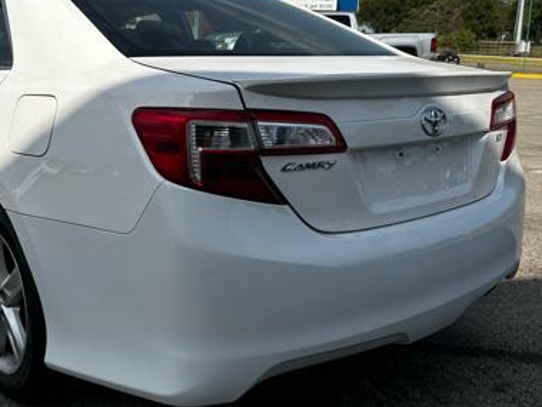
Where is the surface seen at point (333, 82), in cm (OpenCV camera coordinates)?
(18, -35, 215)

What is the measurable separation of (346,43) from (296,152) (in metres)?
1.33

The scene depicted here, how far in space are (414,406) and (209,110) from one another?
1462 millimetres

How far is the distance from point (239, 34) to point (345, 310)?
1327 millimetres

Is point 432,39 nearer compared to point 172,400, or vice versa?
point 172,400

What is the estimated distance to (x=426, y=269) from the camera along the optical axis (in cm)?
239

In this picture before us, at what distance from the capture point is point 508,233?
282 cm

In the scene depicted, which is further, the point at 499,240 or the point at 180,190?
the point at 499,240

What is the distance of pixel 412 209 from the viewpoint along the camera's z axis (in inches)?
95.2

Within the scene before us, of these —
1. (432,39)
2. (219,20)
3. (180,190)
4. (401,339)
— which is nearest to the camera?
(180,190)

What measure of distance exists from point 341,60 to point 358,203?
691 mm

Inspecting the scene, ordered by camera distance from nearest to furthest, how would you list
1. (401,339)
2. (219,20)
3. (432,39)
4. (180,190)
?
1. (180,190)
2. (401,339)
3. (219,20)
4. (432,39)

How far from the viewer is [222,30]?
9.85 ft

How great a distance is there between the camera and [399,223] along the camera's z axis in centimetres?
237

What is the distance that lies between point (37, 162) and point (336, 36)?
5.18 feet

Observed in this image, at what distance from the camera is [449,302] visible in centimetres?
251

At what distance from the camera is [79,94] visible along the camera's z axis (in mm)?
2245

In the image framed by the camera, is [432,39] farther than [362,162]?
Yes

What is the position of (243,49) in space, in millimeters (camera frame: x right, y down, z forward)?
(-103, -586, 2813)

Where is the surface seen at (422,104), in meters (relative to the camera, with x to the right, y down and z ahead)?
(0.48, -0.32, 2.42)

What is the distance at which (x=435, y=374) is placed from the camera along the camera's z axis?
10.1 feet

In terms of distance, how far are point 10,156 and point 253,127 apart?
0.94 metres

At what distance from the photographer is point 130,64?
7.36 ft
